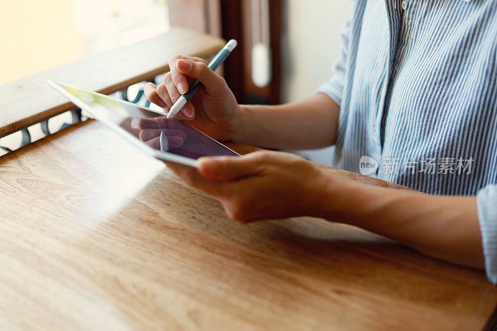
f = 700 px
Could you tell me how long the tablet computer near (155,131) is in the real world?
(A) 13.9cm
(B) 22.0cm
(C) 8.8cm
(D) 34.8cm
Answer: (B)
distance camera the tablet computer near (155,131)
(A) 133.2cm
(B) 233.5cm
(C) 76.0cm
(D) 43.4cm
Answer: (C)
